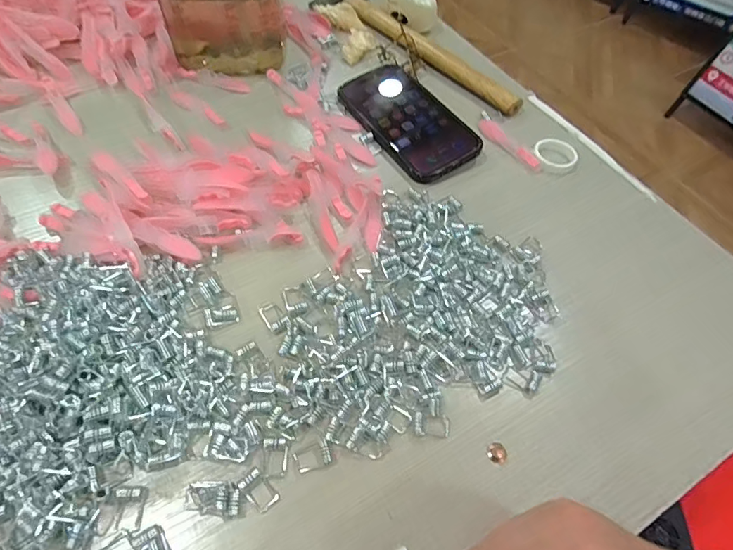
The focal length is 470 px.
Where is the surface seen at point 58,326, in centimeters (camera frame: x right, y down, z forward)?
(-20.0, 3.4, 30.5)

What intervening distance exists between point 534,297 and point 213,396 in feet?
0.763

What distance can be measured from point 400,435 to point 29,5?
0.576m

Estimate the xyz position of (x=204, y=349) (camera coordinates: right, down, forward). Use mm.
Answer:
(-108, 49, 312)

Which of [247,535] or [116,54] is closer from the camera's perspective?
[247,535]

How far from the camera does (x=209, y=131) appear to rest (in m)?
0.438

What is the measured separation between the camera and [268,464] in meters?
0.276

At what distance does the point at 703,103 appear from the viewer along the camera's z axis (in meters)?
1.654

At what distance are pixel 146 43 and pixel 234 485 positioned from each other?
0.457 m

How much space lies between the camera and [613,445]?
295 mm

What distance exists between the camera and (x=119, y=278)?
334mm

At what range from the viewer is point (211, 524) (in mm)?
257

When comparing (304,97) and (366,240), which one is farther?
(304,97)

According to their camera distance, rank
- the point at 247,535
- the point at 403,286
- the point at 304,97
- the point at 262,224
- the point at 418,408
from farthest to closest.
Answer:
the point at 304,97
the point at 262,224
the point at 403,286
the point at 418,408
the point at 247,535

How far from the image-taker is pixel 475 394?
305mm

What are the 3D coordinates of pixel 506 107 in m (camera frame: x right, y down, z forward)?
(0.139, -0.166, 0.464)

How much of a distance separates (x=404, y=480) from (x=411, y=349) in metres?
0.081

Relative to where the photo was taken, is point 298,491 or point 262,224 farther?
point 262,224

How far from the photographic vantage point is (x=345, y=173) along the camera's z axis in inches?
15.76

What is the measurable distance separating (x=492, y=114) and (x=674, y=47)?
2.083 metres

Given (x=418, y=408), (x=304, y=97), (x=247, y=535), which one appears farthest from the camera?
(x=304, y=97)

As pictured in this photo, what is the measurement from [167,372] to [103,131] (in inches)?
10.62

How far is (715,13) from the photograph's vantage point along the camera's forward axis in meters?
1.901
